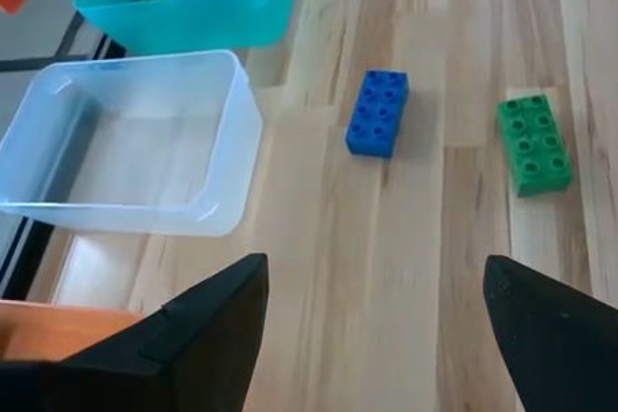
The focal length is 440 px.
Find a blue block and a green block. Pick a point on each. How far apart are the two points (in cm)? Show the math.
Blue block: pixel (373, 128), depth ≈ 30.9 cm
Green block: pixel (534, 143), depth ≈ 27.9 cm
Gap across the image ≈ 10.1 cm
Depth gap = 30.9 - 27.9 = 3.0 cm
Straight-line distance = √(gap across the image² + depth gap²) = √(10.1² + 3.0²) = 10.5 cm
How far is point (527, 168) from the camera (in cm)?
27.4
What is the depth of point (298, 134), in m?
0.347
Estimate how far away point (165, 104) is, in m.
0.381
